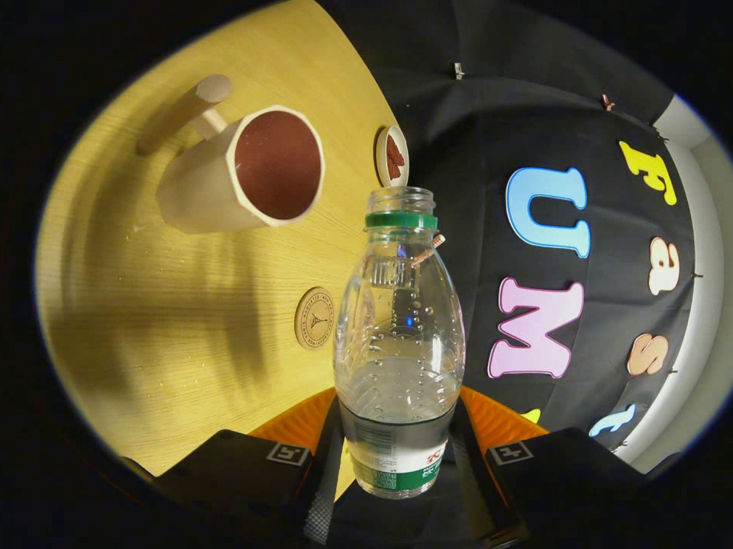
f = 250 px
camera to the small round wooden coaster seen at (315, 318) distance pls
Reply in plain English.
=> 324 millimetres or so.
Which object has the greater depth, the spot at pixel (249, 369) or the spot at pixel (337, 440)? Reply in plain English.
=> The spot at pixel (249, 369) sits farther back.
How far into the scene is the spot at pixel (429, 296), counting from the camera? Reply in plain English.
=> It's 95 millimetres away.
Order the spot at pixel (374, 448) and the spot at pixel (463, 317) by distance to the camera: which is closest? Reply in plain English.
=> That's the spot at pixel (374, 448).
